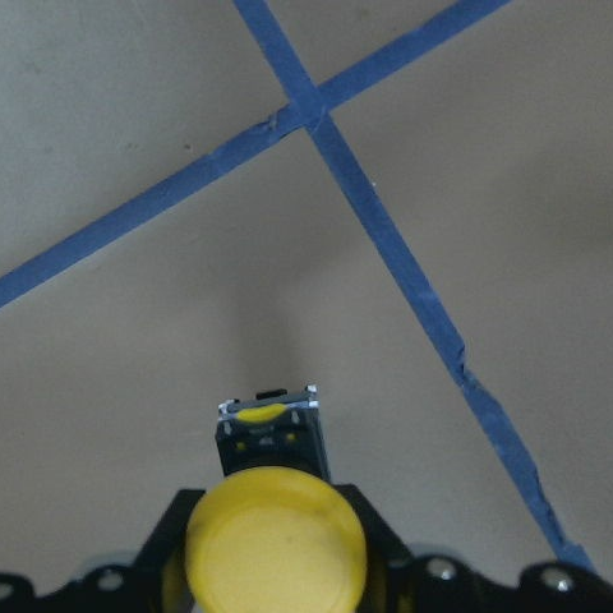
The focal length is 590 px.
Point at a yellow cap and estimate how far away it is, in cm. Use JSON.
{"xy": [276, 542], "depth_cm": 13.0}
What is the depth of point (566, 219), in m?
0.212
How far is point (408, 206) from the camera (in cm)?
21.8
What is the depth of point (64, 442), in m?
0.234
